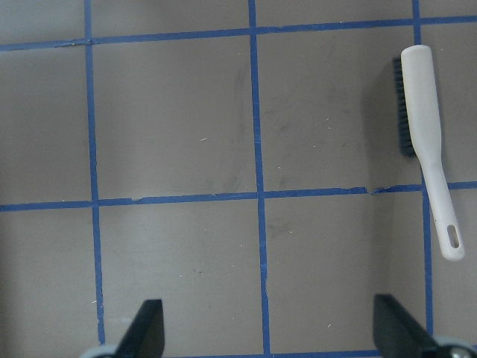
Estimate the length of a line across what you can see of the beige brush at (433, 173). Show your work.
Actual size ≈ 27.2 cm
Edges: (412, 46), (449, 260)
Size in the image = √((449 − 412)² + (260 − 46)²) = 217 px
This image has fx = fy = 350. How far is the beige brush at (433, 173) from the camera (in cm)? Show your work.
Depth = focal length × actual size ÷ size in the image = 350 × 27.2 ÷ 217 = 43.9 cm
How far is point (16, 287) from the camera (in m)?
0.514
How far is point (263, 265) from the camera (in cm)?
50.4
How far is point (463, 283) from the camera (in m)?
0.497
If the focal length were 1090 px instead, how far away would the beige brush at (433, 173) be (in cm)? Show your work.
Depth = focal length × actual size ÷ size in the image = 1090 × 27.2 ÷ 217 = 136.6 cm
